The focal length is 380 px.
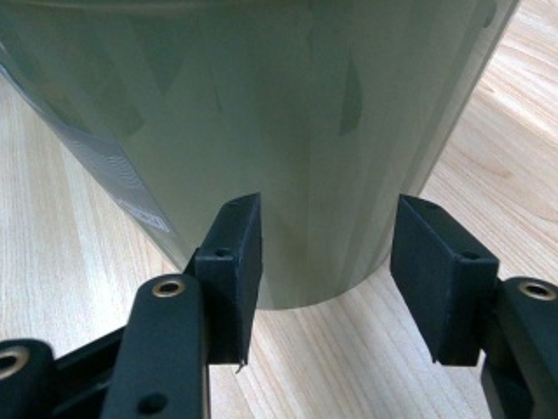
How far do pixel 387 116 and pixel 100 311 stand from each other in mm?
188

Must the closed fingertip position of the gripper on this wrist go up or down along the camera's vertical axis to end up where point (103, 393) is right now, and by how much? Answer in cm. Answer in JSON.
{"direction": "down", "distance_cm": 2.4}

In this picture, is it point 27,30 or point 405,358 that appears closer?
point 27,30

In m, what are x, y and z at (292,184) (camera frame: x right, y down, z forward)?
(0.004, -0.008, 0.123)

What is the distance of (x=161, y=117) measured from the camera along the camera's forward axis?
0.102 metres

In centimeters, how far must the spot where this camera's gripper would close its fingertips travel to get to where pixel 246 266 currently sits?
3.6

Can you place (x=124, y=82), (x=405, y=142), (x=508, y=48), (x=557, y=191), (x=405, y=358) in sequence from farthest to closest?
(x=508, y=48) → (x=557, y=191) → (x=405, y=358) → (x=405, y=142) → (x=124, y=82)

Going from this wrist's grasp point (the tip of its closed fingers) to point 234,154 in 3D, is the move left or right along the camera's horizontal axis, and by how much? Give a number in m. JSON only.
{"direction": "left", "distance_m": 0.025}

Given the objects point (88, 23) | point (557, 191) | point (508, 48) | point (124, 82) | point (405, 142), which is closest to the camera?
point (88, 23)

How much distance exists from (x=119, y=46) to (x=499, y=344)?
99mm

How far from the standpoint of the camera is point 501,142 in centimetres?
27.0

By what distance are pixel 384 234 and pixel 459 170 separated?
11.5cm

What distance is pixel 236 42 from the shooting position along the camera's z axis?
0.275 feet

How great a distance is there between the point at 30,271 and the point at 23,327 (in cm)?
3.6

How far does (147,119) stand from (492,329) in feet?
0.310

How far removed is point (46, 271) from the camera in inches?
9.18

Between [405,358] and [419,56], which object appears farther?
[405,358]

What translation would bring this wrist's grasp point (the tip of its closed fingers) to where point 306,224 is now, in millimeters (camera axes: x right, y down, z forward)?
(-3, -1, 24)

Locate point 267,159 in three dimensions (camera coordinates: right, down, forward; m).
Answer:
(-0.003, -0.015, 0.115)

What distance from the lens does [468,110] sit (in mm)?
293

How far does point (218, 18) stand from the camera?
80mm

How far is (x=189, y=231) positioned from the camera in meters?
0.143

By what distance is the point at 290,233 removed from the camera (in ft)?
0.459

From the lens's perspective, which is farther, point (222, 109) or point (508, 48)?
point (508, 48)

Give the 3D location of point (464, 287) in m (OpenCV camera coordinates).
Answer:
(0.036, 0.015, 0.072)

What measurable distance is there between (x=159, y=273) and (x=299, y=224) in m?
0.125

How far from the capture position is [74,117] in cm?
10.9
